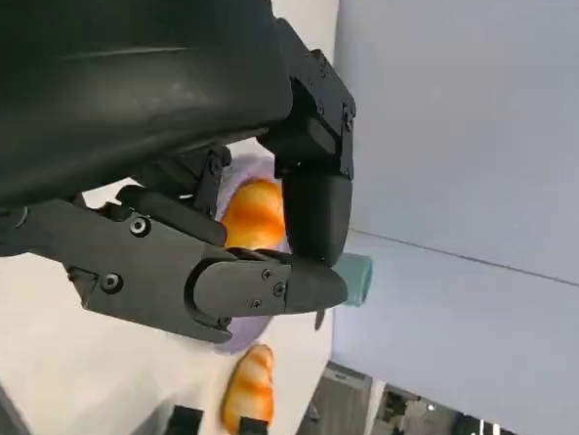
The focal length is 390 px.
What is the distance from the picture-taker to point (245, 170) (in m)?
0.368

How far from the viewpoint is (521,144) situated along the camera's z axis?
0.479 meters

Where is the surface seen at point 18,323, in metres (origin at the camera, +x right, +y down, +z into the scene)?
(-0.144, 0.056, 0.205)

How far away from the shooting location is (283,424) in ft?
2.177

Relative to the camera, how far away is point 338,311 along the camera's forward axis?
80.5 cm

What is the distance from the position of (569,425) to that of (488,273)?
292 mm

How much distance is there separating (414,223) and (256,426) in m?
0.398

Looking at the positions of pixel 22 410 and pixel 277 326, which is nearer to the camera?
pixel 22 410

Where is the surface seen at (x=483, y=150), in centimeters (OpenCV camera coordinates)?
(26.1, -9.1, 50.8)

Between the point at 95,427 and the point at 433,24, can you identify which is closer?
the point at 95,427

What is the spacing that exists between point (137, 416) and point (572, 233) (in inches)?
21.33

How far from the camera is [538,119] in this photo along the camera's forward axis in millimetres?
457

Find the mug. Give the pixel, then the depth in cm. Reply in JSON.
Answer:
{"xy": [354, 279], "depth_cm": 56.8}

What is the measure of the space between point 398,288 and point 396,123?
30.0cm

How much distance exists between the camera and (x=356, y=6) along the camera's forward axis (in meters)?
0.525

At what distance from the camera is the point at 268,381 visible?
1.468ft

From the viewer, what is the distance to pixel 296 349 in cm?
65.4

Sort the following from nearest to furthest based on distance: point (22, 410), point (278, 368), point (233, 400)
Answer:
point (22, 410)
point (233, 400)
point (278, 368)

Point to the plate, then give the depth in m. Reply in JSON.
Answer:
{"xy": [247, 334], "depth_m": 0.425}
